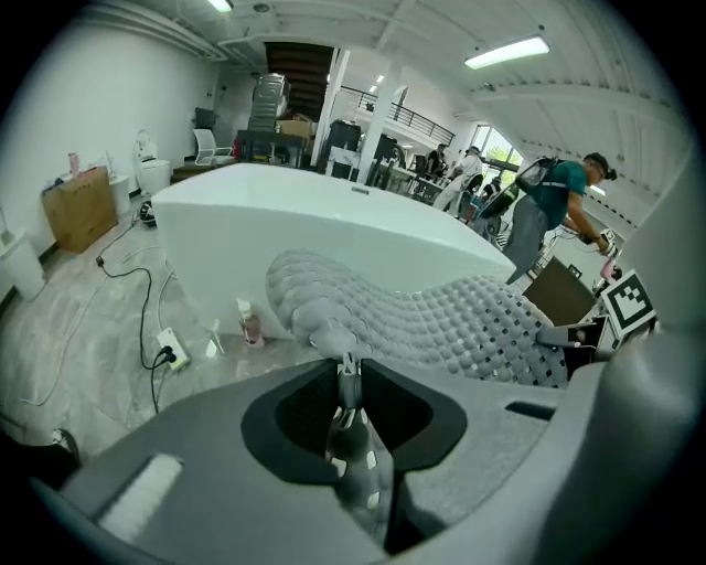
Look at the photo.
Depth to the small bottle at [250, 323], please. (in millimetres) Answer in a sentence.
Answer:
Relative to the camera, the small bottle at [250, 323] sits at a depth of 560 mm.
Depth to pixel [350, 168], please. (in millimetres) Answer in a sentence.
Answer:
Relative to the camera, pixel [350, 168] sits at a depth of 2265 mm.
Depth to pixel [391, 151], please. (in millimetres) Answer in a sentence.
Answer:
Relative to the camera, pixel [391, 151] sits at a depth of 2563 mm.
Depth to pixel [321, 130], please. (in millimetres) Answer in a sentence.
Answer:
Relative to the camera, pixel [321, 130] sits at a depth of 2338 mm.
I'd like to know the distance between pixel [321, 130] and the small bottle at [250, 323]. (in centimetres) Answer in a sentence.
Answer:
The direct distance between pixel [321, 130] and the small bottle at [250, 323] works out to 332.9 cm.
